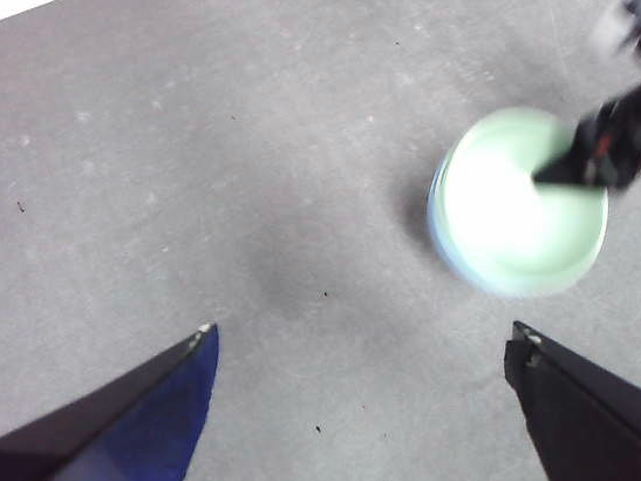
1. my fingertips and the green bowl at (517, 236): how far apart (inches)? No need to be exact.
Roughly 13 inches.
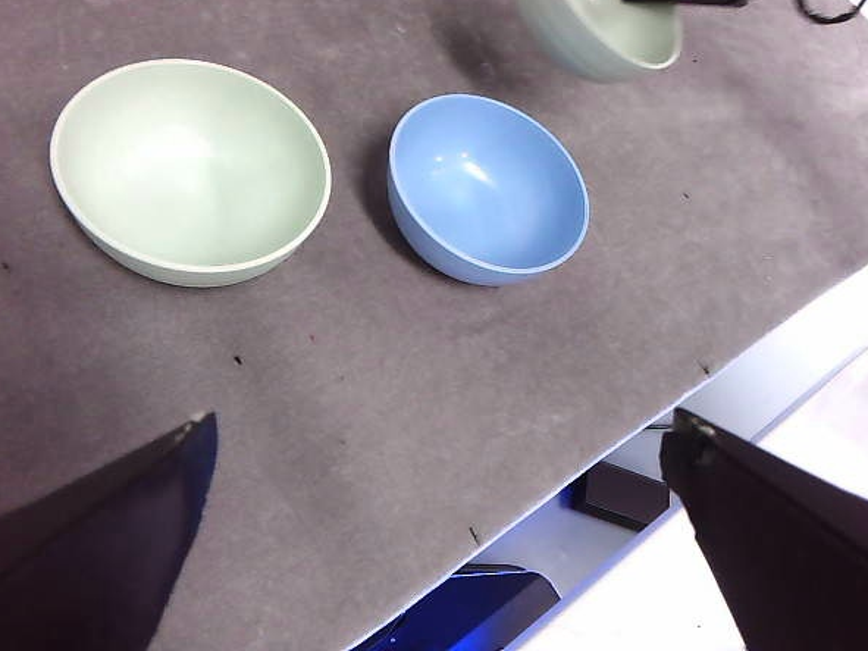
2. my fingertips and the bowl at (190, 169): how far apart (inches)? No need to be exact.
Roughly 13 inches.
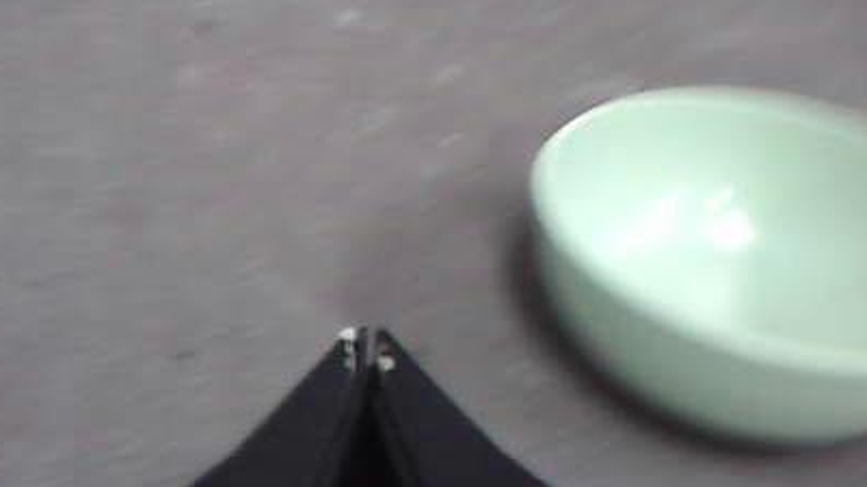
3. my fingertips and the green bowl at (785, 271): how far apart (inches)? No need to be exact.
Roughly 10 inches.
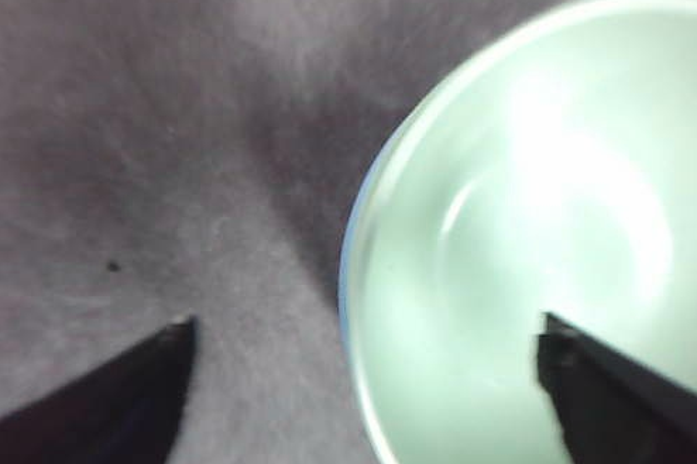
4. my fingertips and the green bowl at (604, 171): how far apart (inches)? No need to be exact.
Roughly 5 inches.
